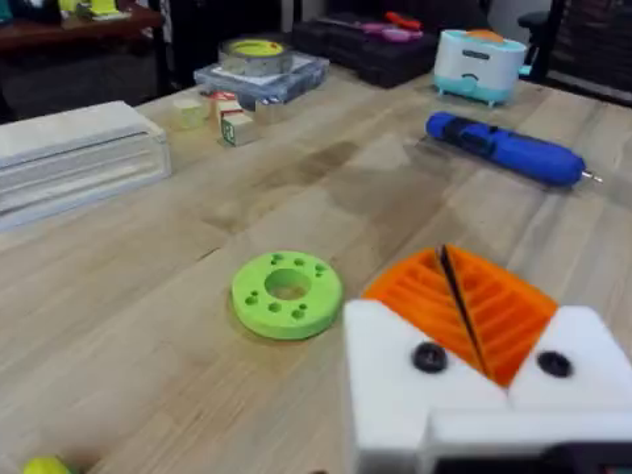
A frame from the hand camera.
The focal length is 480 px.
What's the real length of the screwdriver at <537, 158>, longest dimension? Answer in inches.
9.2
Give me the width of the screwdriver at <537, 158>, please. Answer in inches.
1.7
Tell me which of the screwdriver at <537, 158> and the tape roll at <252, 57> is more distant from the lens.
tape roll
